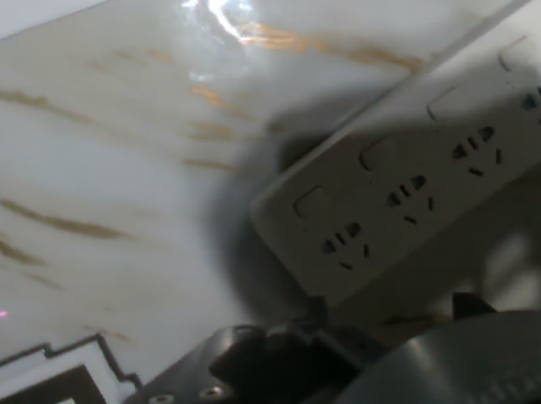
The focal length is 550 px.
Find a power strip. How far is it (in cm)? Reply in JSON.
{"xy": [540, 72], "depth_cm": 27.7}
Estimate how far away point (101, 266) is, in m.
0.31
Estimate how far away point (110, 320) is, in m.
0.32
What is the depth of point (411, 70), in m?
0.30
